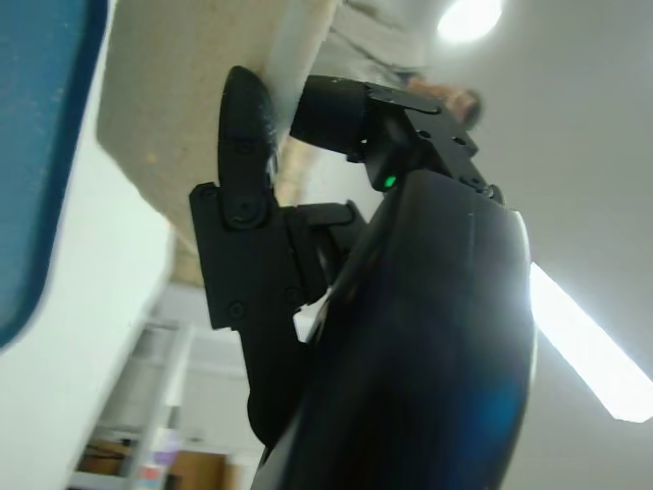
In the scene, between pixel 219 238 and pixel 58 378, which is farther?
pixel 58 378

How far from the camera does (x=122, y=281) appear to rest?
0.436 meters

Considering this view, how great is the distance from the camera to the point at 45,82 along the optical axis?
0.173 meters

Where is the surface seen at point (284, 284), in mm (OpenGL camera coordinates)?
(-8, -11, -76)

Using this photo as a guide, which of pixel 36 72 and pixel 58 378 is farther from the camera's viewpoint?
pixel 58 378

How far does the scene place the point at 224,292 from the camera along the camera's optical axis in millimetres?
74

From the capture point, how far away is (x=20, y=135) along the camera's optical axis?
0.553 feet

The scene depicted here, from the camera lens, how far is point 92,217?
0.945ft

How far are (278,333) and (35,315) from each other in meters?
0.255

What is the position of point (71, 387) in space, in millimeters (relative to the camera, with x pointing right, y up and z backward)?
(-283, -172, -351)

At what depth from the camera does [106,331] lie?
42.3cm

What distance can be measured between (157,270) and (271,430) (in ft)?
2.129

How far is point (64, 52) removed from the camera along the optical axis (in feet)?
0.592

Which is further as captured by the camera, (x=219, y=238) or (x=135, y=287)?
(x=135, y=287)

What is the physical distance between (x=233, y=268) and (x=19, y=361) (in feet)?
0.905

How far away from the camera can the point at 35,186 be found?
19.5 cm

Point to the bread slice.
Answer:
(205, 92)
